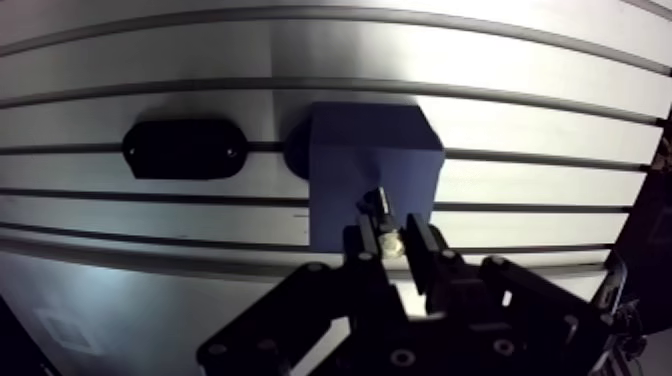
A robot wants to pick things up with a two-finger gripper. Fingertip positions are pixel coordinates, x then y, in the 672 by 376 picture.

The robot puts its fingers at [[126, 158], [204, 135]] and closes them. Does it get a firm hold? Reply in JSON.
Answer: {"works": false, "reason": "finger_hits_object"}

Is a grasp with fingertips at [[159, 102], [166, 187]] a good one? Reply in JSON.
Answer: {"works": true}

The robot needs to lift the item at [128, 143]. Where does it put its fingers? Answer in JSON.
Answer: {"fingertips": [[174, 98], [190, 191]]}

